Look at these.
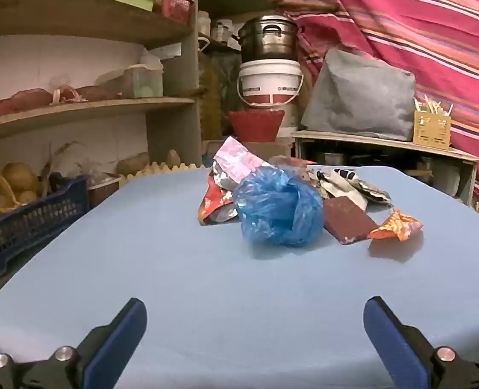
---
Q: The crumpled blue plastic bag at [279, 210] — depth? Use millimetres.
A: ~259 mm
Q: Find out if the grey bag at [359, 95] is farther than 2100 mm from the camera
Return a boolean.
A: false
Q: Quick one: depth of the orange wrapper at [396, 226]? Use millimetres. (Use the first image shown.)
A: ~276 mm
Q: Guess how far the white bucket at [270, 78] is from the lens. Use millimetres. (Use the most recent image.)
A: ~1106 mm
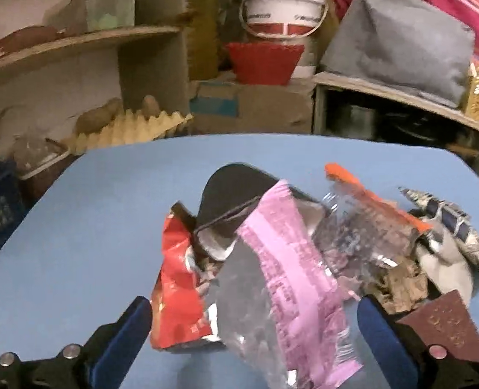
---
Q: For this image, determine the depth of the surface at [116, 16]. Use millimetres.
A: ~461 mm
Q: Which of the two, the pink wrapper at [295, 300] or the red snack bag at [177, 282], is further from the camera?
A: the red snack bag
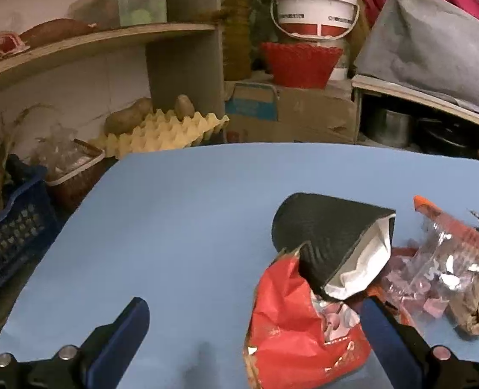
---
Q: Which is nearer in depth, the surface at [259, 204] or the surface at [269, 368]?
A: the surface at [269, 368]
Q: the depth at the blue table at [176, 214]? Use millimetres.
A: ~269 mm
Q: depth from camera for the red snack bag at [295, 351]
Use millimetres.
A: ~118 mm
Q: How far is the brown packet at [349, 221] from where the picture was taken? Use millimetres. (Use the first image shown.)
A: ~305 mm
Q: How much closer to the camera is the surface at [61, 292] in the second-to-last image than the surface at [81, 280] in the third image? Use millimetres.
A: 27 mm
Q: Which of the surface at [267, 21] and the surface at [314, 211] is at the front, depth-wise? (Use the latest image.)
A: the surface at [314, 211]
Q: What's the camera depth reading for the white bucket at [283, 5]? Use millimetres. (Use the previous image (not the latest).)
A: ~711 mm
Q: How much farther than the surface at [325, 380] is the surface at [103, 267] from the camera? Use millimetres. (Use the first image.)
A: ~132 mm
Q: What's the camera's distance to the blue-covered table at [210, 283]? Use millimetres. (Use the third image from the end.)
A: ~231 mm
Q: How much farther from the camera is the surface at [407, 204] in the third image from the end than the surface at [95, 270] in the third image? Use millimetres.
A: 187 mm
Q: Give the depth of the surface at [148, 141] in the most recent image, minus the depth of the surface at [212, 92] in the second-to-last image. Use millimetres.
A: -120 mm
